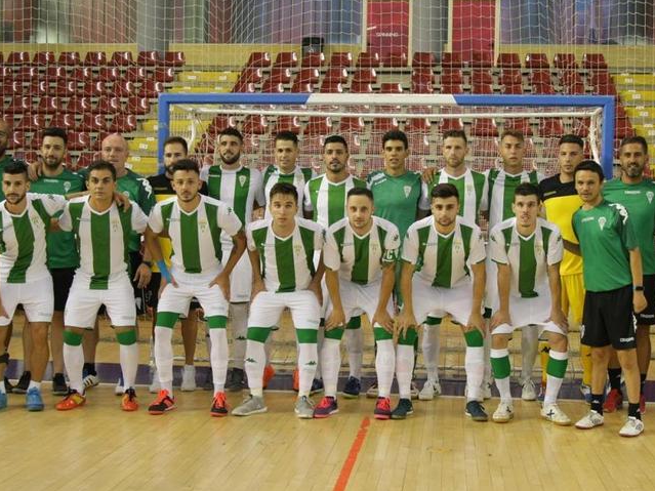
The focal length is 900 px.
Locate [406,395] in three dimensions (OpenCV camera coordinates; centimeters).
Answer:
(54, 103, 620)

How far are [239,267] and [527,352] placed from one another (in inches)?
90.1

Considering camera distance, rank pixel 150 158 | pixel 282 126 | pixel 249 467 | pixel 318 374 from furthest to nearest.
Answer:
pixel 150 158 > pixel 282 126 > pixel 318 374 > pixel 249 467

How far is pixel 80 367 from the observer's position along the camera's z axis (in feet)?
20.6

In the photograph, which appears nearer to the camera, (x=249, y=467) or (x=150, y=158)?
(x=249, y=467)

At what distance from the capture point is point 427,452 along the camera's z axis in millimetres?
5180

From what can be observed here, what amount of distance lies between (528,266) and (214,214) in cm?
221

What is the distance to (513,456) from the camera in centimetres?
512

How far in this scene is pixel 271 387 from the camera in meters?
7.21

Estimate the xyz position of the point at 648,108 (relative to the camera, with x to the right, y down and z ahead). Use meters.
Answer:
(5.43, -2.32, 15.38)

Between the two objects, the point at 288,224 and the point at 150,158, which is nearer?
the point at 288,224

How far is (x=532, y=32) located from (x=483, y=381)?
12287 mm

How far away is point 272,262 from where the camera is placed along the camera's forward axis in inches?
246

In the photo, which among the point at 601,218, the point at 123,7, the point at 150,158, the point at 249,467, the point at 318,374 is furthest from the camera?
the point at 123,7

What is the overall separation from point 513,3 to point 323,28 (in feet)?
12.3

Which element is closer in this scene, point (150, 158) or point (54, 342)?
point (54, 342)

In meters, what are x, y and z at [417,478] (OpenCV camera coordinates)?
(0.46, 1.19, 4.64)

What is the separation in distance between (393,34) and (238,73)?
10.6 feet

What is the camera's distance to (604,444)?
5.47 meters

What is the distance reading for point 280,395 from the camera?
6919 millimetres

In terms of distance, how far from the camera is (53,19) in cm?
1846

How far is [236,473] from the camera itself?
15.3 feet

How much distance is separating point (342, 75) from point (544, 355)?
9.26 meters
